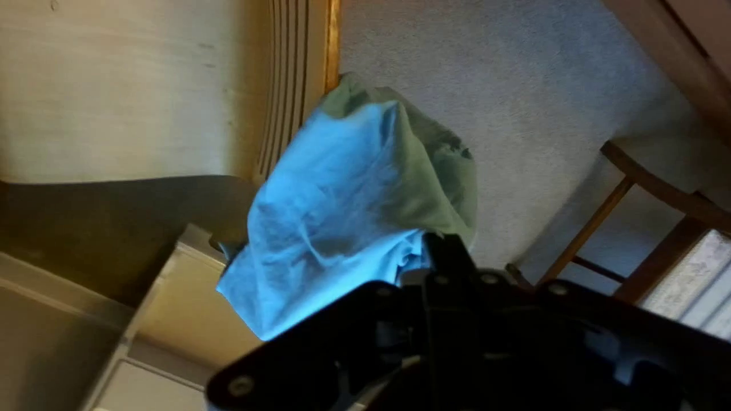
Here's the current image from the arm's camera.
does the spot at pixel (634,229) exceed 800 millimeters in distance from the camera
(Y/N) Y.
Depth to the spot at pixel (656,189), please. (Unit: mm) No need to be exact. 984
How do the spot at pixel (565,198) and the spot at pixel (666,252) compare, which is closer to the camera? spot at pixel (666,252)
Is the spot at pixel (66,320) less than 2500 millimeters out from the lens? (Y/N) Y.
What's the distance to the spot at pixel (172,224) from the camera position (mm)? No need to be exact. 1164
